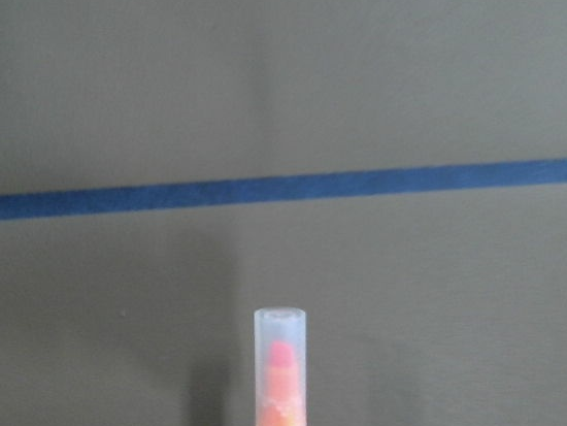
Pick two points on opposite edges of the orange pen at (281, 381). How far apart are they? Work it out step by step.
Real span ≈ 1.6 cm
Opposite edges: (256, 381), (304, 381)
Span in pixels = 304 - 256 = 48 px
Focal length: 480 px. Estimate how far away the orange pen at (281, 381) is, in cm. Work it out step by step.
Distance = focal length × real span / span in pixels = 480 × 1.6 / 48 = 16.0 cm
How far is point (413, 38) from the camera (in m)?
0.19
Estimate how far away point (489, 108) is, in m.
0.20
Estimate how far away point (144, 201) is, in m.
0.19
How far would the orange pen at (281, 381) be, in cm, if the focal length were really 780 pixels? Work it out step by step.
Distance = focal length × real span / span in pixels = 780 × 1.6 / 48 = 26.0 cm
